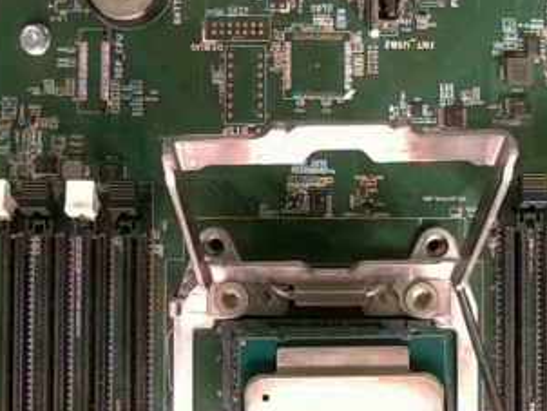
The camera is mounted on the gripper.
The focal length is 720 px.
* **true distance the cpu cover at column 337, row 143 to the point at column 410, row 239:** 30 mm
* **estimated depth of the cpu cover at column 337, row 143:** 181 mm
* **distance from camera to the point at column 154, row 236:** 183 mm
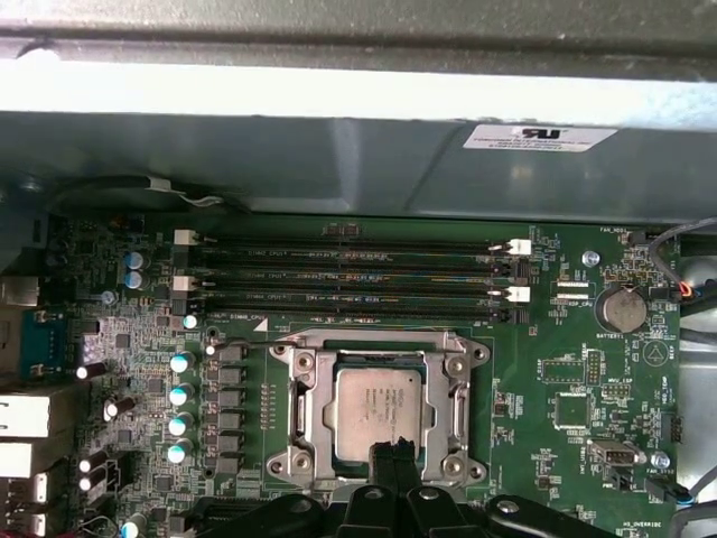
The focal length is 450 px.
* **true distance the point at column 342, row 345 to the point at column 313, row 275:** 36 mm
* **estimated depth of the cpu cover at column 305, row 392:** 205 mm
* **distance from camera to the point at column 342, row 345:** 207 mm
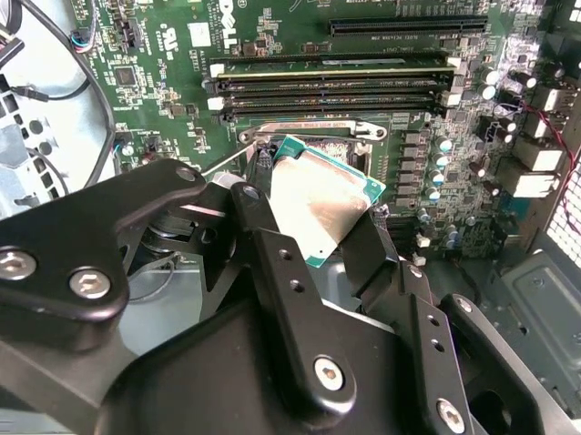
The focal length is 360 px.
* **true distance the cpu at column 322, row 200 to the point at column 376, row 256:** 31 mm
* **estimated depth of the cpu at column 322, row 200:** 144 mm
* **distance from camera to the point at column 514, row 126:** 236 mm
